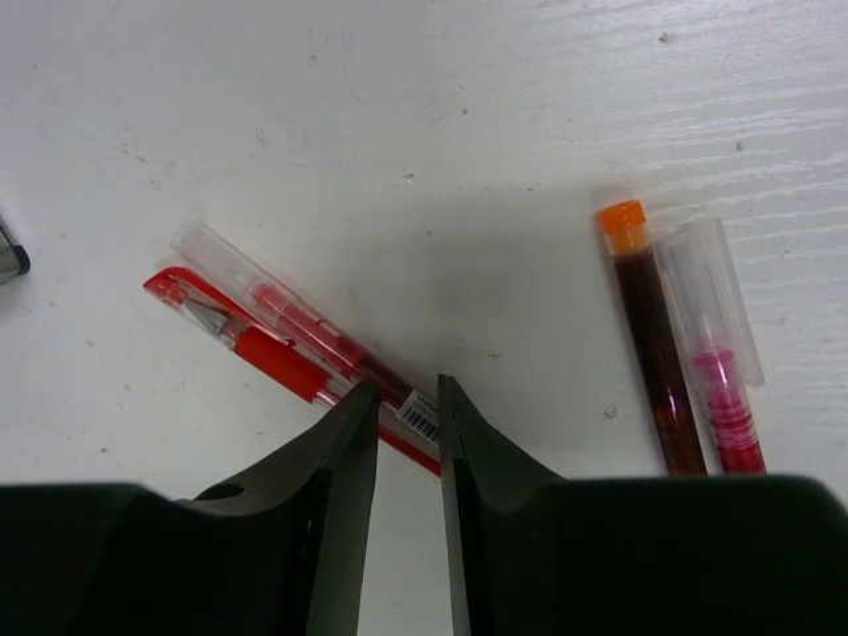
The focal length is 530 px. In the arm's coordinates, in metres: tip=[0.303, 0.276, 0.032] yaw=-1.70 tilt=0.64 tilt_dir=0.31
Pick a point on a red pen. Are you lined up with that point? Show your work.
Red pen: pixel (175, 285)
Where the gripper would land, going straight down: (415, 380)
Gap right in the picture ~ -0.078 m
Gap up in the picture ~ 0.026 m
Picture right, in the arm's axes = (cos(yaw), sin(yaw)) = (cos(-1.70), sin(-1.70)) = (-0.129, -0.992)
Picture up, in the arm's axes = (-sin(yaw), cos(yaw)) = (0.992, -0.129)
Move = gap right * picture right + gap up * picture up = -0.078 * (-0.129, -0.992) + 0.026 * (0.992, -0.129) = (0.036, 0.074) m
Target = tip + move = (0.303, 0.276) + (0.036, 0.074) = (0.339, 0.350) m
Distance to move = sqrt(0.036**2 + 0.074**2) = 0.082 m
Lined up (within 0.02 m)? 0.082 >= 0.02, so no
